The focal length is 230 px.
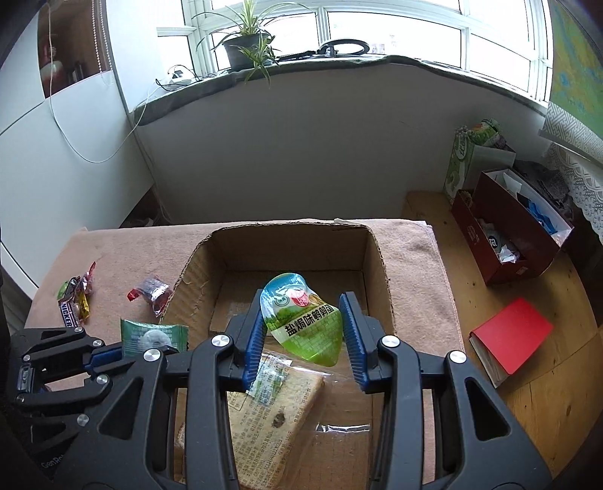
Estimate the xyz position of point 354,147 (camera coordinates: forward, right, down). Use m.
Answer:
(0.652, 0.156, -0.274)

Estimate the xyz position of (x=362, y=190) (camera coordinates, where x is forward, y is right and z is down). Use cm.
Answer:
(76.0, 20.3, -16.3)

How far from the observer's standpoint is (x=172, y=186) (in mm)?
787

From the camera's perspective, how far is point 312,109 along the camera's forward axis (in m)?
0.58

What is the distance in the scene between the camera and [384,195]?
2.526 feet

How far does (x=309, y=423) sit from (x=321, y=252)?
15.9cm

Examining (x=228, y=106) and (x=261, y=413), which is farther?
(x=228, y=106)

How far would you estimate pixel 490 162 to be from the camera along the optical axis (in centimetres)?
49.7

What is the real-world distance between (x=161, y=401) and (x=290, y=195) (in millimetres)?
771

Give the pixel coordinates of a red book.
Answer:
(512, 335)

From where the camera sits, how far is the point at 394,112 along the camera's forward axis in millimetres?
558

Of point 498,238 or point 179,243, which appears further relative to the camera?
point 498,238

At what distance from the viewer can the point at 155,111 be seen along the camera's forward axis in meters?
0.57

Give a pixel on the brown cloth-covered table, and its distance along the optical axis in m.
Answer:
(414,264), 0.240 m

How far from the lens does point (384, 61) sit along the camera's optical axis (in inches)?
17.89

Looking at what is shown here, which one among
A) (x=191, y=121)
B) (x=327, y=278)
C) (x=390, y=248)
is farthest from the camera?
(x=191, y=121)

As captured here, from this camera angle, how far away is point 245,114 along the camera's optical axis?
0.59m

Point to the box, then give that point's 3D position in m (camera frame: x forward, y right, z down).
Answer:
[294,230], at (0.218, -0.008, -0.007)

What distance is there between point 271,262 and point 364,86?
1.804 feet

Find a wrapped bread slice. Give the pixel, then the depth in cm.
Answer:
(279, 411), 12.1 cm

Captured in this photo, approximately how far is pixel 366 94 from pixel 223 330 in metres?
0.64
